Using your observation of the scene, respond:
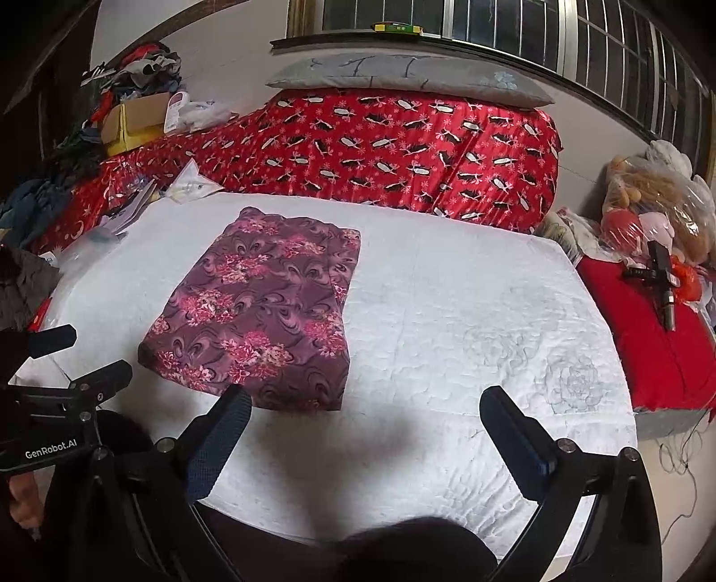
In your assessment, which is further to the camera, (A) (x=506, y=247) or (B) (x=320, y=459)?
(A) (x=506, y=247)

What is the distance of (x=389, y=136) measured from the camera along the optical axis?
1.766ft

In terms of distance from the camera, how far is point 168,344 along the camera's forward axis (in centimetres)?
22.5

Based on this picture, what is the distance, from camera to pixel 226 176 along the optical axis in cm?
66.7

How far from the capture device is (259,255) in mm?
344

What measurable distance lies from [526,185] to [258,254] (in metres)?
0.60

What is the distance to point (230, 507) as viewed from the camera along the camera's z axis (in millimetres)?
175

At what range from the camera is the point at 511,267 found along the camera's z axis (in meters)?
0.43

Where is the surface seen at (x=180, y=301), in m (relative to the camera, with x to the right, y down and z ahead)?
(-0.211, -0.004, 0.271)

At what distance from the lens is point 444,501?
7.50 inches

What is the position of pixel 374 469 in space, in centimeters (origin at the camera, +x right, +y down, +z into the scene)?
(1.2, 14.6, 21.1)

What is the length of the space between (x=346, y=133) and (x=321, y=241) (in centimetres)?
35.5

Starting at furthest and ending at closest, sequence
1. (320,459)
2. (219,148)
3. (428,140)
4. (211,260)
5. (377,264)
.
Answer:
(219,148), (428,140), (377,264), (211,260), (320,459)

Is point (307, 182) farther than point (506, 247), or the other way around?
point (307, 182)

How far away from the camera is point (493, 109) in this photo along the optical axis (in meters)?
0.44

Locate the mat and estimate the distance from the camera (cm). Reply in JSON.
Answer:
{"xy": [470, 313], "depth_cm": 34.5}

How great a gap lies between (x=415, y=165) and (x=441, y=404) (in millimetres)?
528

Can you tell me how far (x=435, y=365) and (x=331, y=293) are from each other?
142mm
